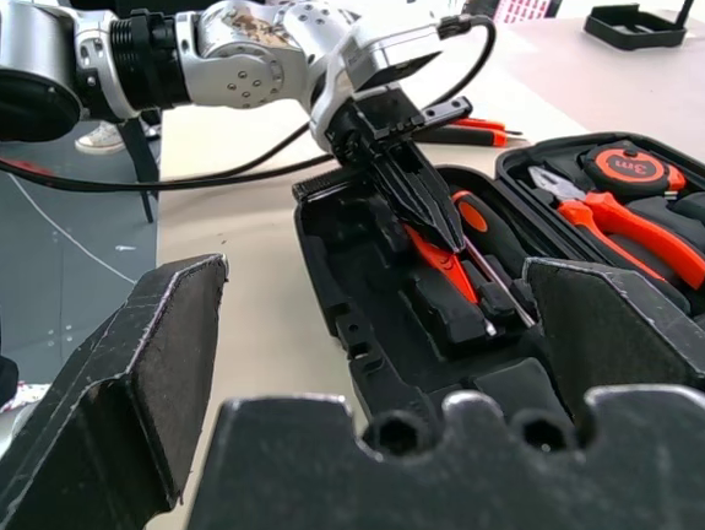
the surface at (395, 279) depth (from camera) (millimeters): 281
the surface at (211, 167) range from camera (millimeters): 399
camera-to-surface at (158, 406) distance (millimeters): 65
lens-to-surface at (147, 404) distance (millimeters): 62
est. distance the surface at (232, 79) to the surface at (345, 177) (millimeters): 96
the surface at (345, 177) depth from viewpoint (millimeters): 301
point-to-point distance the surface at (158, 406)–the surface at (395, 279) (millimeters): 222
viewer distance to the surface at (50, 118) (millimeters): 281
